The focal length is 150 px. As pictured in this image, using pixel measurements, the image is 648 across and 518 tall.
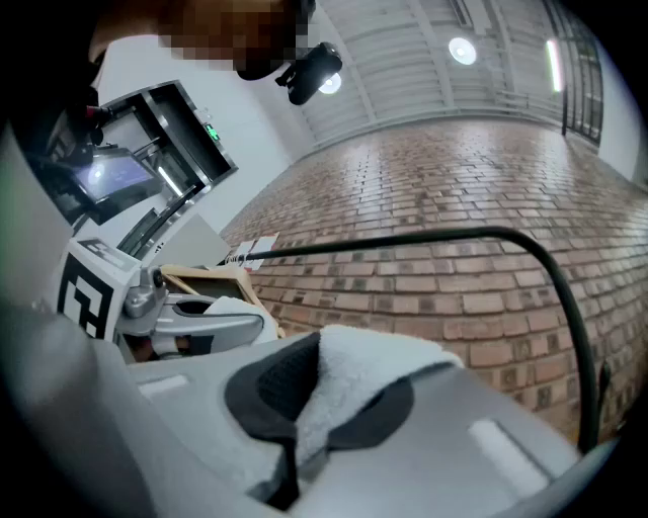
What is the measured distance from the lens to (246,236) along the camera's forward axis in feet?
3.93

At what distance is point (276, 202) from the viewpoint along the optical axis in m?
1.48

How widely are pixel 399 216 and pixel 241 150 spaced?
9.865ft

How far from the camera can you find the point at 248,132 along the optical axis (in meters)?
2.32

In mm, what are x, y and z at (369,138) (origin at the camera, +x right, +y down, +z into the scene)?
(762, -2077, 2219)

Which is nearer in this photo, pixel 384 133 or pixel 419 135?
pixel 419 135

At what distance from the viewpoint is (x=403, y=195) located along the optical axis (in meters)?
0.70

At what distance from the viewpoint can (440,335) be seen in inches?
11.02

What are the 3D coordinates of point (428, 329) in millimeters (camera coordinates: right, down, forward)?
(245, 171, 302)

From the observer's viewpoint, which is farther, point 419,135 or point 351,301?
point 419,135

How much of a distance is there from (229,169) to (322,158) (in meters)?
1.55

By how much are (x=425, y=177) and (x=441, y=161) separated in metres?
0.30

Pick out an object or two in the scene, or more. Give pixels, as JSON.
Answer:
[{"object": "rail", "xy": [425, 237]}]

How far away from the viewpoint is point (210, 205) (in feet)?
5.92

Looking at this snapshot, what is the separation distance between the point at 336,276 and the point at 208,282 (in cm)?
43.4

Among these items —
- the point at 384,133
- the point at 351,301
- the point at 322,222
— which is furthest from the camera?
the point at 384,133

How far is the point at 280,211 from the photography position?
1.23 meters

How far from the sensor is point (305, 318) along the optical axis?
0.47 meters
